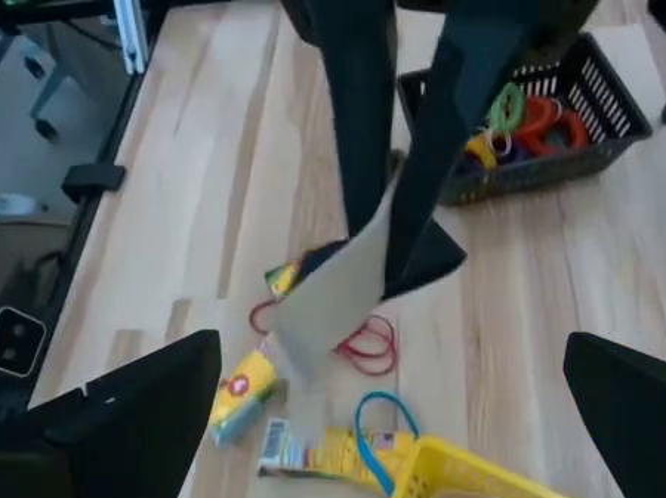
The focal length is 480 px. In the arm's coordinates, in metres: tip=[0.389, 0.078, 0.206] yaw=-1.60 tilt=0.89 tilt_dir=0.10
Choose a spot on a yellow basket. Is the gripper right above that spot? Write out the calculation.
Yellow basket: at (443, 467)
Spot straight below the gripper: (417, 456)
Gap right in the image: about 0.013 m
Gap up in the image: about -0.003 m
Image right, in the arm's axes = (cos(yaw), sin(yaw)) = (cos(-1.60), sin(-1.60)) = (-0.029, -1.000)
Image up, in the arm's axes = (-sin(yaw), cos(yaw)) = (1.000, -0.029)
Move = gap right * image right + gap up * image up = 0.013 * (-0.029, -1.000) + (-0.003) * (1.000, -0.029) = (-0.003, -0.013) m
Target = tip + move = (0.389, 0.078) + (-0.003, -0.013) = (0.386, 0.065) m
Distance to move = sqrt((-0.003)^2 + (-0.013)^2) = 0.013 m
Lined up (within 0.02 m)? 0.013 < 0.02, so yes
